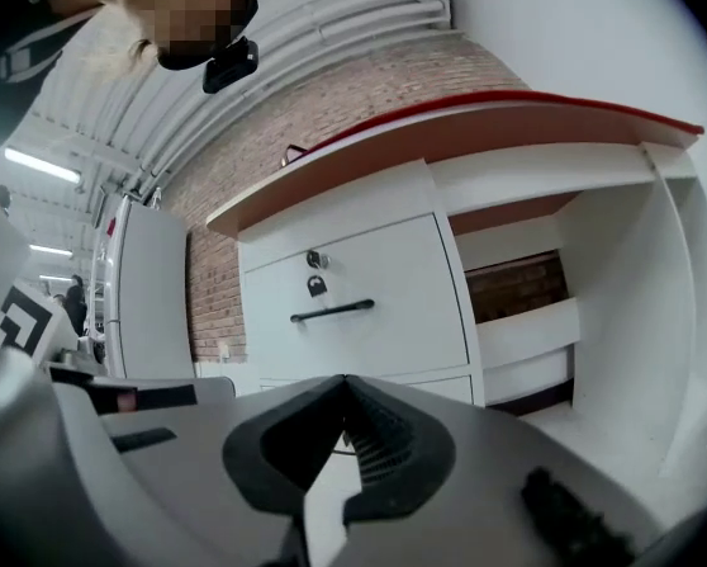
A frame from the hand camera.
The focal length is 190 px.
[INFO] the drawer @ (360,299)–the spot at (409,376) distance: 0.11m.
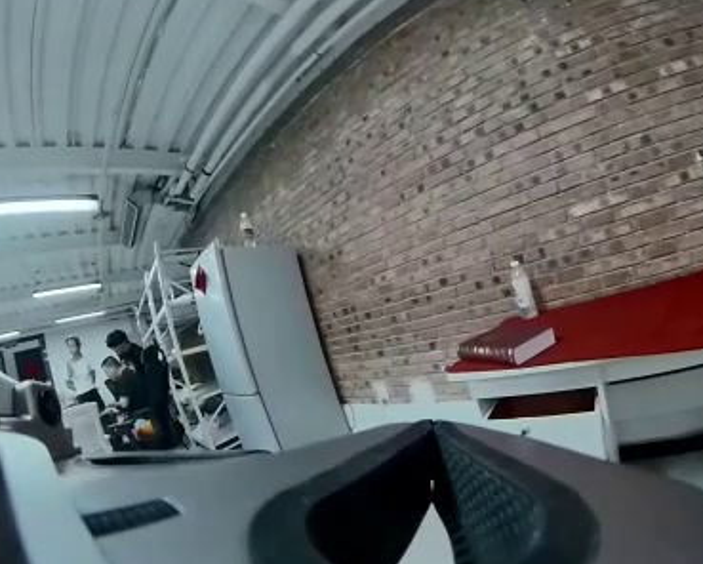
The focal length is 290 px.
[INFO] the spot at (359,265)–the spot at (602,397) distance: 1.38m.
